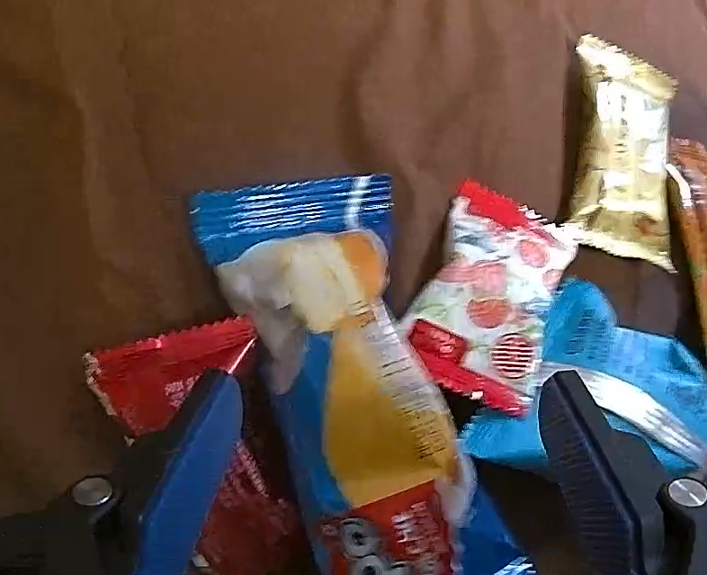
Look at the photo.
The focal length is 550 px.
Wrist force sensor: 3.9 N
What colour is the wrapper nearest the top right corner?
Shiny gold

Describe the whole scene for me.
Several wrapped snacks and sweets are lying on brown fabric, in wrappers of different colours. A larger blue, yellow and red packet is near the middle, with smaller packets around it. Two dark gripper fingers reach in from the bottom of the view.

Report the depth value at the red pack @ (154, 381). Use millimetres.
Depth: 133 mm.

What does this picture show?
It shows a gripper reaching over a handful of colourful snack packets spread on a brown cloth.

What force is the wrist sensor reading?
The wrist force sensor reads 3.9 N.

Depth to the blue bar @ (369, 435), please. Use millimetres.
Maybe 125 mm.

Give the depth of the point at (451, 139) relative to the camera. Use millimetres.
It's about 178 mm away.

